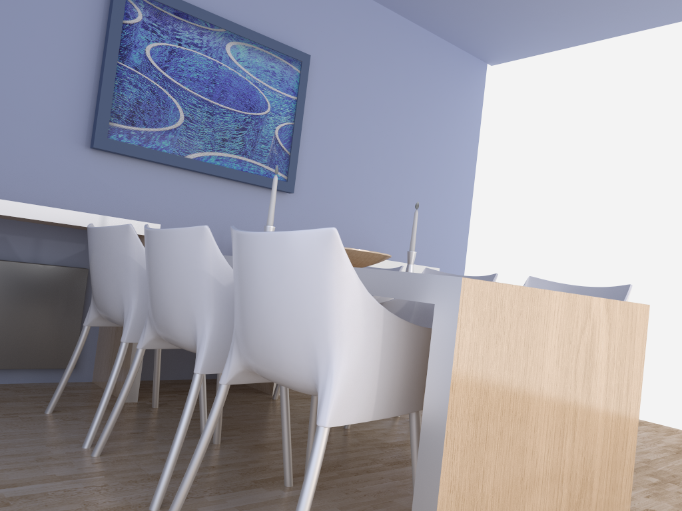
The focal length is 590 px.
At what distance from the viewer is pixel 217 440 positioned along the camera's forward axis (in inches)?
88.8

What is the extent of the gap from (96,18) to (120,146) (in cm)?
65

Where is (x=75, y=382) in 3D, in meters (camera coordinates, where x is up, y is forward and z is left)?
(-0.65, 3.01, 1.35)

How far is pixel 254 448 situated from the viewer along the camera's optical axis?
2267mm

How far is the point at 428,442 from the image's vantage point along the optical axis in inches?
51.6

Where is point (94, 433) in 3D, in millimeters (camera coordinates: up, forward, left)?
(-620, 2054, 858)

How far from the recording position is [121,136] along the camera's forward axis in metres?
3.05

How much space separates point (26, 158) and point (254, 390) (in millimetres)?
1677

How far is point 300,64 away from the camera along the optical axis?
376 centimetres

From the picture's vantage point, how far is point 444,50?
188 inches

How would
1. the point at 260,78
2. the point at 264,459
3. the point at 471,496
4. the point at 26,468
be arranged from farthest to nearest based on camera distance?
the point at 260,78 > the point at 264,459 > the point at 26,468 > the point at 471,496

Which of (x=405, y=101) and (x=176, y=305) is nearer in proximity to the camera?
(x=176, y=305)

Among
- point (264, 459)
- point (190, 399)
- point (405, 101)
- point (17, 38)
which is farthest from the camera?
point (405, 101)

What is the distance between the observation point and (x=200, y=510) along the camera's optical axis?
5.38 ft

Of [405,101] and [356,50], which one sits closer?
[356,50]

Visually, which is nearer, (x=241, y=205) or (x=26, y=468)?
(x=26, y=468)

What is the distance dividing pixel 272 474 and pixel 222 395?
0.56 m

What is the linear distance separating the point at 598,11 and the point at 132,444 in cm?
391

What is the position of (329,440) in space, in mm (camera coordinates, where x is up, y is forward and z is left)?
(-783, 2501, 49)

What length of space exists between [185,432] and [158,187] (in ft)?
6.25

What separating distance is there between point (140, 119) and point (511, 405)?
2473mm

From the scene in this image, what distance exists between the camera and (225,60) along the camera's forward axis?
3.41 metres

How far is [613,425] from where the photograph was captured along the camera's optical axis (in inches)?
71.3
